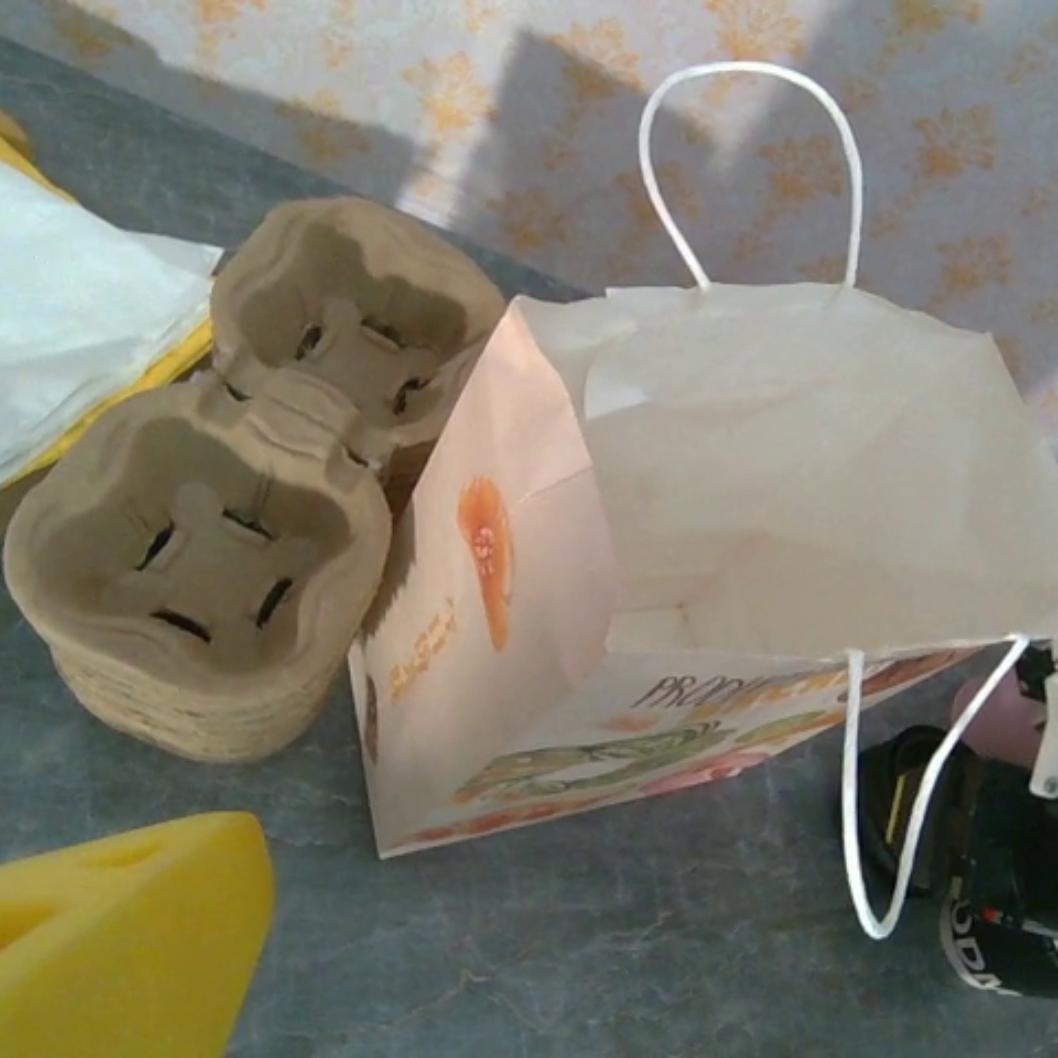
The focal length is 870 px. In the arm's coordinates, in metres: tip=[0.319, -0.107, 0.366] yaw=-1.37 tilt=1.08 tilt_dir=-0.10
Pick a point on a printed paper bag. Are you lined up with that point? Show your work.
Printed paper bag: pixel (691, 494)
Going straight down, the gripper lands at: (274, 1003)
Gap right in the picture ~ 0.124 m
Gap up in the picture ~ 0.208 m
Picture right, in the arm's axes = (cos(yaw), sin(yaw)) = (cos(-1.37), sin(-1.37)) = (0.199, -0.980)
Picture up, in the arm's axes = (-sin(yaw), cos(yaw)) = (0.980, 0.199)
Move = gap right * picture right + gap up * picture up = 0.124 * (0.199, -0.980) + 0.208 * (0.980, 0.199) = (0.229, -0.080) m
Target = tip + move = (0.319, -0.107) + (0.229, -0.080) = (0.548, -0.187) m
Distance to move = sqrt(0.229**2 + (-0.080)**2) = 0.243 m
Lined up (within 0.02 m)? 0.243 >= 0.02, so no
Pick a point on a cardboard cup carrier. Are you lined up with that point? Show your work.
Cardboard cup carrier: pixel (195, 560)
Going straight down, the gripper lands at: (274, 1003)
Gap right in the picture ~ -0.071 m
Gap up in the picture ~ 0.140 m
Picture right, in the arm's axes = (cos(yaw), sin(yaw)) = (cos(-1.37), sin(-1.37)) = (0.199, -0.980)
Picture up, in the arm's axes = (-sin(yaw), cos(yaw)) = (0.980, 0.199)
Move = gap right * picture right + gap up * picture up = -0.071 * (0.199, -0.980) + 0.140 * (0.980, 0.199) = (0.123, 0.097) m
Target = tip + move = (0.319, -0.107) + (0.123, 0.097) = (0.442, -0.010) m
Distance to move = sqrt(0.123**2 + 0.097**2) = 0.157 m
Lined up (within 0.02 m)? 0.157 >= 0.02, so no
